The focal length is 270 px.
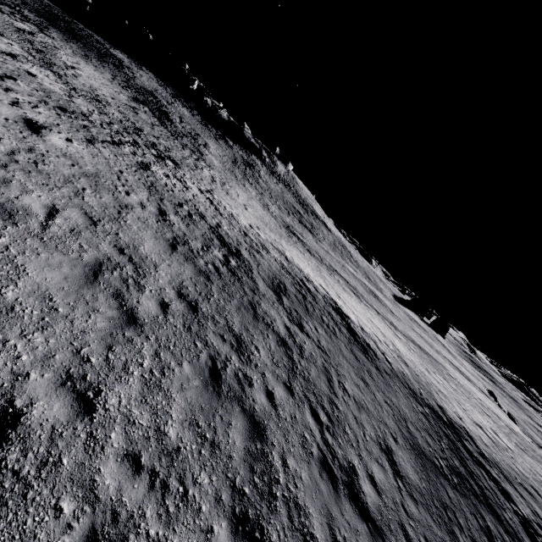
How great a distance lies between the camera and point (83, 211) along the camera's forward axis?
8.58 meters

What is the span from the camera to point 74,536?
3.63 m

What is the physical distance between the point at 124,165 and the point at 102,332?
36.8 feet

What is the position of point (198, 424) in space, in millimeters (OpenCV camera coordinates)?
(-1591, 3377, 5953)

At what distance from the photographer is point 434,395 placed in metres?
18.5

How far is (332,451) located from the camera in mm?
8070

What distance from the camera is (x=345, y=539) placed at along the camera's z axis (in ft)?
20.6

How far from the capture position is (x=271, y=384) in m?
8.45

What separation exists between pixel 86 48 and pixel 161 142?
2858 cm

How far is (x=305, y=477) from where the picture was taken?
679 cm

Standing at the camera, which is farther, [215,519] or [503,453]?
[503,453]

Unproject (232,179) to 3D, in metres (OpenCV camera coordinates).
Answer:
(-5.76, -13.61, 40.50)

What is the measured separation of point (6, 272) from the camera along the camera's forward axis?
549cm

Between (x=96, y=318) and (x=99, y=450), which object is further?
(x=96, y=318)

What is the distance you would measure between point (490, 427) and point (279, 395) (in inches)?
925

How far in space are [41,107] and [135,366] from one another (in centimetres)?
1412

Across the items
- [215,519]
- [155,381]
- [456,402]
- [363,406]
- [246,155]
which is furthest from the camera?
[246,155]

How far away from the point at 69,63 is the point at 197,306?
34.7 m

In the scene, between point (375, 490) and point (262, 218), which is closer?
point (375, 490)

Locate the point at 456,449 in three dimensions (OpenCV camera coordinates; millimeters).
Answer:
(9405, 9060, 13773)

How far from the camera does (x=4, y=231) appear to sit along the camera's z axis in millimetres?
6137

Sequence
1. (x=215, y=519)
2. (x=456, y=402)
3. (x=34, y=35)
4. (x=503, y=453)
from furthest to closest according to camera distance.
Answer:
(x=34, y=35), (x=456, y=402), (x=503, y=453), (x=215, y=519)

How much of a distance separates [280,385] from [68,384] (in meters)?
5.78
